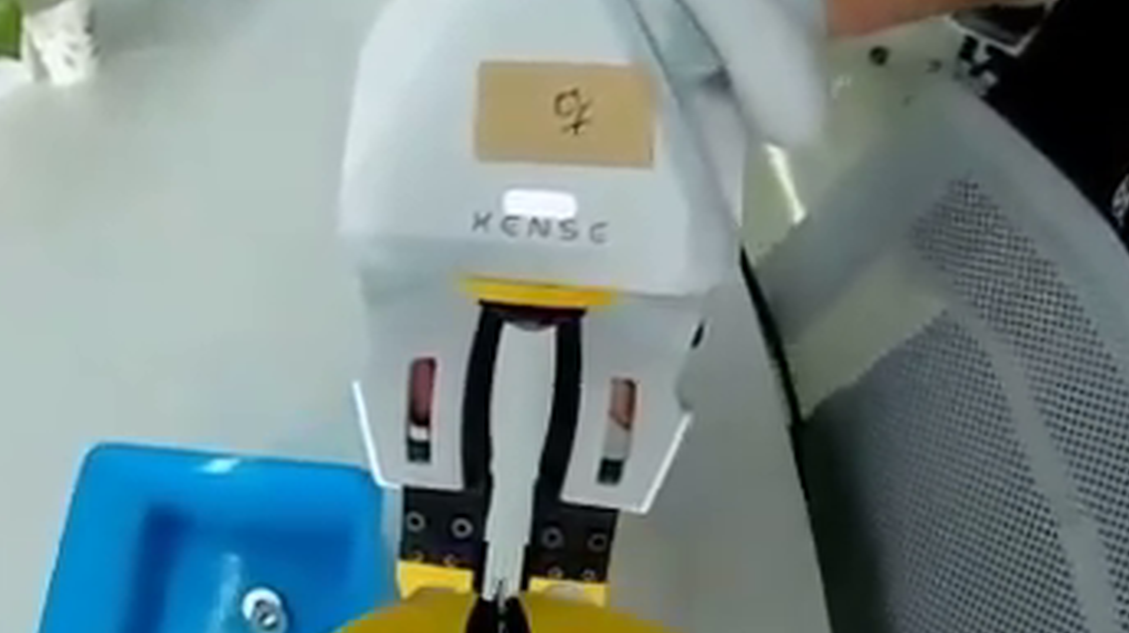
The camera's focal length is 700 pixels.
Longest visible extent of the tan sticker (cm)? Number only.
2.5
